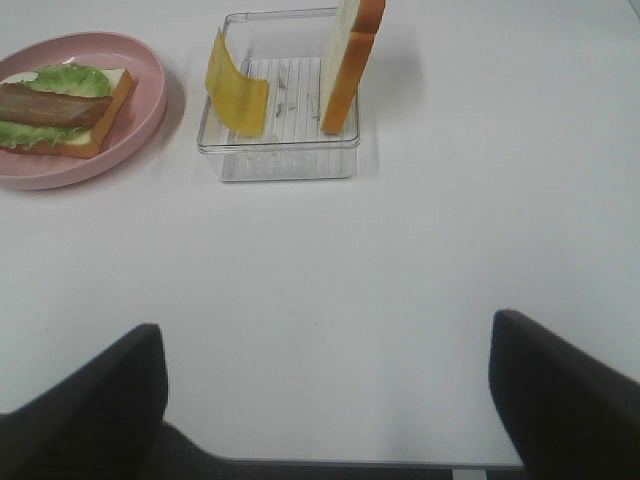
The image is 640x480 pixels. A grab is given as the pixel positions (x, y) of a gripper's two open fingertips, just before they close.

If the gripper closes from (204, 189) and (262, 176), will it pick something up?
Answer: No

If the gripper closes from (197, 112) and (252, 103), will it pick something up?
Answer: Yes

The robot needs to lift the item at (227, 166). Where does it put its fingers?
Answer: [[186, 146], [238, 140]]

